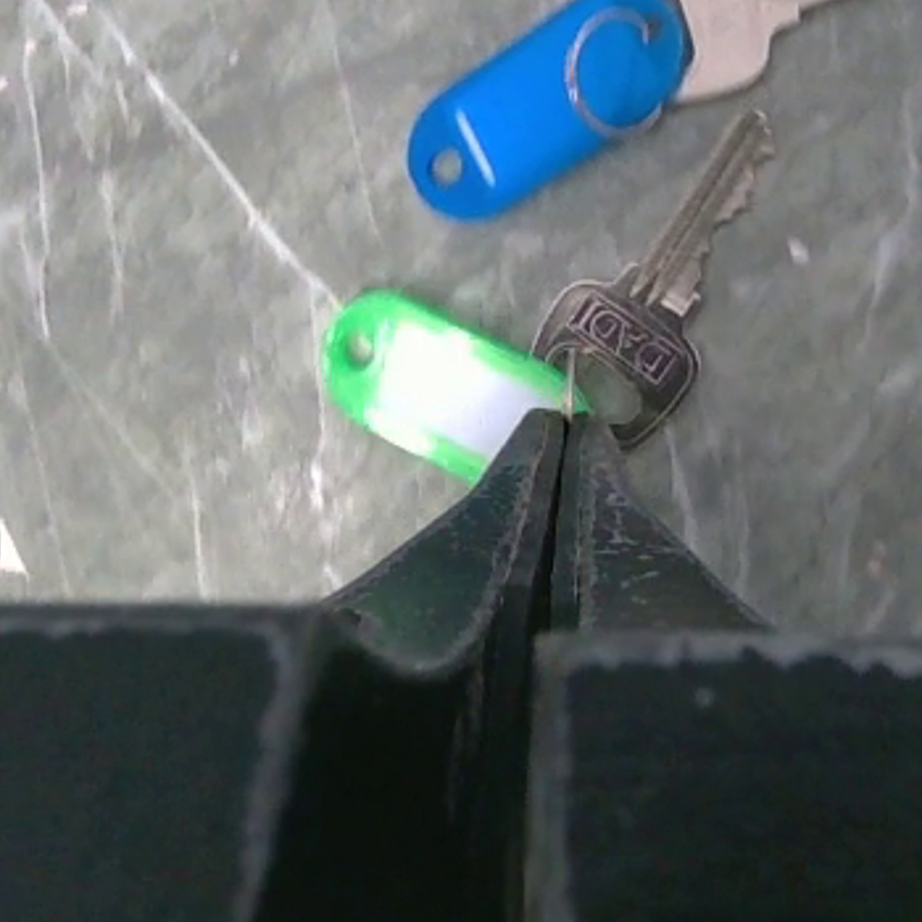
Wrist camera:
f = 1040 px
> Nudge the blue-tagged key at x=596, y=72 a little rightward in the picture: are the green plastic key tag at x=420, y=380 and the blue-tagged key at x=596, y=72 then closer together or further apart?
further apart
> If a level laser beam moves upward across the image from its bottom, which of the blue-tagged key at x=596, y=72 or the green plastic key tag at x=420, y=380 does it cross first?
the green plastic key tag
